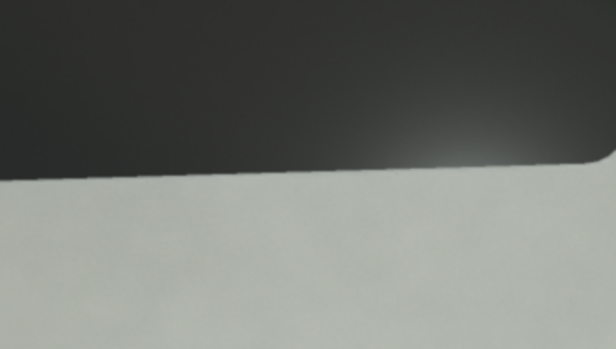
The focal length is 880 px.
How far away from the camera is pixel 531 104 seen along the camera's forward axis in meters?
0.172

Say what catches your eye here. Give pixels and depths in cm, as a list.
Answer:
- phone (265, 15): 16.9 cm

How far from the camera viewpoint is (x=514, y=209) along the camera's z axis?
7.60 inches

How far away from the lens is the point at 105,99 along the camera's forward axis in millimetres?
180

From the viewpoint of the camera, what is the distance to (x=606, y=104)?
0.561 ft
